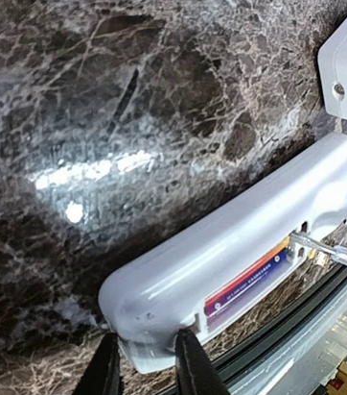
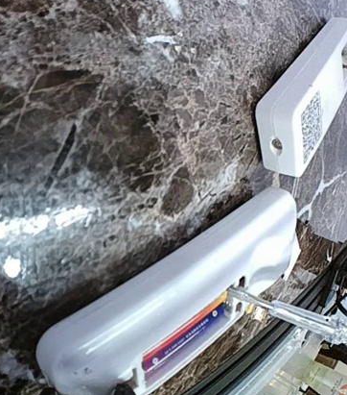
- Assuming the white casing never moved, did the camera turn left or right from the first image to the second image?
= right
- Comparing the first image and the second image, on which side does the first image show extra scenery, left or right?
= left
